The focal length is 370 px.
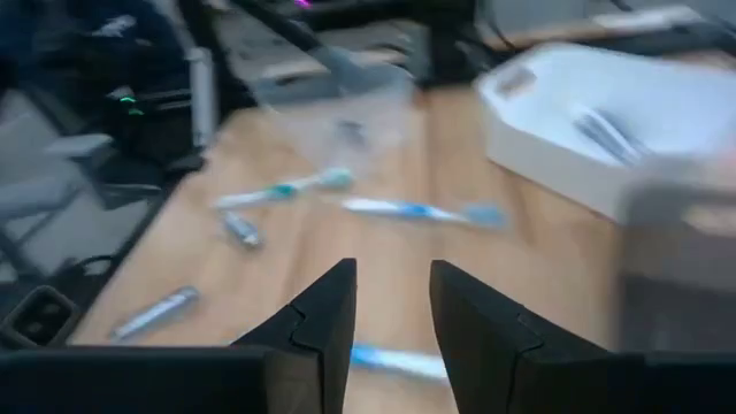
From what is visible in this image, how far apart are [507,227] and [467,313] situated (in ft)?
0.928

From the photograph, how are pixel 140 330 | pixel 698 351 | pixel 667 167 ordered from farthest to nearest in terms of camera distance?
pixel 140 330
pixel 667 167
pixel 698 351

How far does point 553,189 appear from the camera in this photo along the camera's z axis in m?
0.357

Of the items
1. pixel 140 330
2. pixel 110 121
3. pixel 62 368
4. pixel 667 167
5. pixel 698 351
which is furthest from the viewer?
pixel 110 121

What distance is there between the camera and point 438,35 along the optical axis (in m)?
0.545

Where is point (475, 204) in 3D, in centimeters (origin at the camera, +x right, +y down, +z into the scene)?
(10.9, -0.5, 36.6)

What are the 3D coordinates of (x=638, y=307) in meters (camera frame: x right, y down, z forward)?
(0.192, 0.069, 0.259)

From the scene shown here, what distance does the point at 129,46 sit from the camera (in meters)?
0.665

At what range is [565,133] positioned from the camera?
416 mm

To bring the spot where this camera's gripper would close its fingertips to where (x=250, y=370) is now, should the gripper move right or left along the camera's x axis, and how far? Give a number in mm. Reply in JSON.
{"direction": "left", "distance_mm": 21}

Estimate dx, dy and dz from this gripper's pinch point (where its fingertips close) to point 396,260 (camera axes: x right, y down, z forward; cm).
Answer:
(1.7, 2.7, 22.3)

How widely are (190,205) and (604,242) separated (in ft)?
1.438

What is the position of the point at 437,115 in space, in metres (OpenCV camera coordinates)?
(0.099, -0.127, 0.507)

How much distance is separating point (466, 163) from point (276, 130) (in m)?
0.294

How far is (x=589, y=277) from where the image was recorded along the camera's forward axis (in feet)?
0.932

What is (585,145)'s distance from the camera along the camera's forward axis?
0.397m

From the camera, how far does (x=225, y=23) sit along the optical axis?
0.575 metres

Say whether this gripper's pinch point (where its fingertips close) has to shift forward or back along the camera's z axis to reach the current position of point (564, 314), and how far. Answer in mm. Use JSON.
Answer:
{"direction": "forward", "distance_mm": 157}

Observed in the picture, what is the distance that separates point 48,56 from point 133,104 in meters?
0.135

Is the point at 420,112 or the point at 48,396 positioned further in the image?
the point at 420,112

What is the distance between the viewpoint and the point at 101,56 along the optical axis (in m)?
0.637

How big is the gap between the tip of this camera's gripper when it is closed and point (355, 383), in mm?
181

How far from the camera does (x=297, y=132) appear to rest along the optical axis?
50.9 cm

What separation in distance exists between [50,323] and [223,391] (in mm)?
392

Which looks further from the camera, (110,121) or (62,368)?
(110,121)

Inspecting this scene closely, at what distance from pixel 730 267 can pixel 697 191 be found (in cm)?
6.4

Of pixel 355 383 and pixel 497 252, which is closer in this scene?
pixel 355 383
